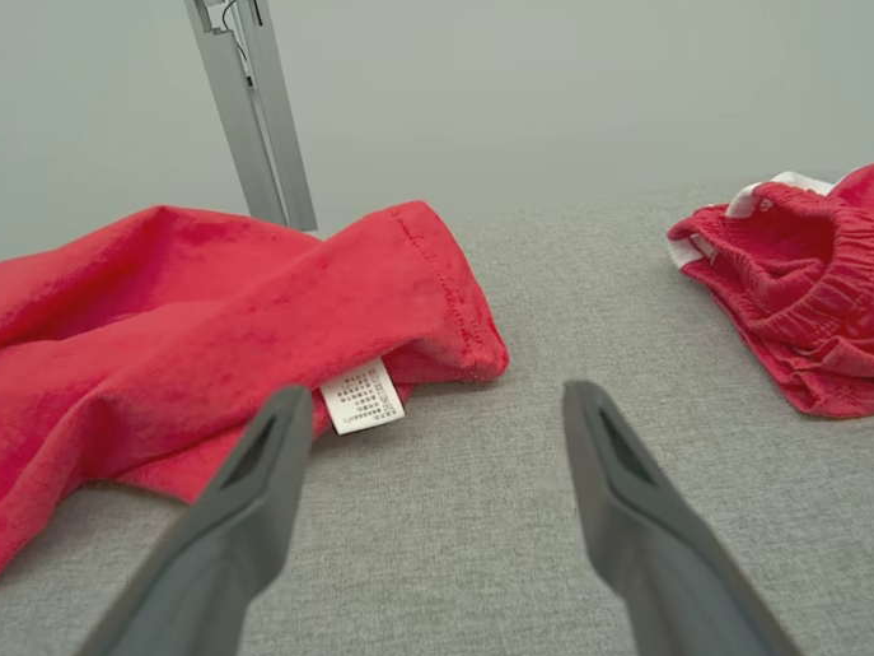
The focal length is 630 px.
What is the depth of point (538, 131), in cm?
69.1
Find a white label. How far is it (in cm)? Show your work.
Position in the image: (359, 395)
Edge pixels: (329, 413), (394, 385)
Size in pixels = sqrt((394 - 329)^2 + (413 - 385)^2) = 71 px
Physical size ≈ 2.6 cm
Distance from the camera = focal length * physical size / size in pixels = 630 * 2.6 / 71 = 23.1 cm
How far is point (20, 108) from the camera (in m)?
0.669
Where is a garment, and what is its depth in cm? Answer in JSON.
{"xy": [76, 366], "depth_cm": 22.9}
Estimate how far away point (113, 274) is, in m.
0.305
